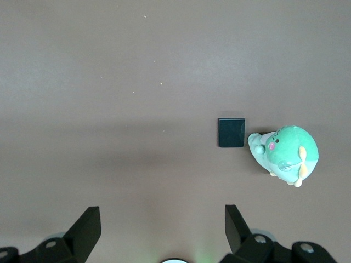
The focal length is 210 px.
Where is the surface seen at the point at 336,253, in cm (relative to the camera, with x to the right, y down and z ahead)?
(49.8, 37.7, 65.8)

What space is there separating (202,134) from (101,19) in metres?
0.414

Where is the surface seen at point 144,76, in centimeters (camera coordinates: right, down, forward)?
(-8.8, -15.5, 58.3)

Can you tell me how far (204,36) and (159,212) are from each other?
530 millimetres

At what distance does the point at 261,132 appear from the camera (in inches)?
23.47

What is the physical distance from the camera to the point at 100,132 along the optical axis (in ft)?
2.047

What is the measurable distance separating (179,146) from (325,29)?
0.484 m

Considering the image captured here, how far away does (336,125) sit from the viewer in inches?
22.78

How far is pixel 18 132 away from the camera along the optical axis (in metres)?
0.638

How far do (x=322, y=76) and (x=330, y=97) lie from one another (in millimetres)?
62

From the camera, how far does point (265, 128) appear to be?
59.3cm

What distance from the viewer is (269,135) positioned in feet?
1.649

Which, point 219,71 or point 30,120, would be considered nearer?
point 219,71

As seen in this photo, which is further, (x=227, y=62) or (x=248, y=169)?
(x=248, y=169)

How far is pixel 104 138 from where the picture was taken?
2.056ft

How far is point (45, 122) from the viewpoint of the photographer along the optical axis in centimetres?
62.7

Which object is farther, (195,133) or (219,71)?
(195,133)
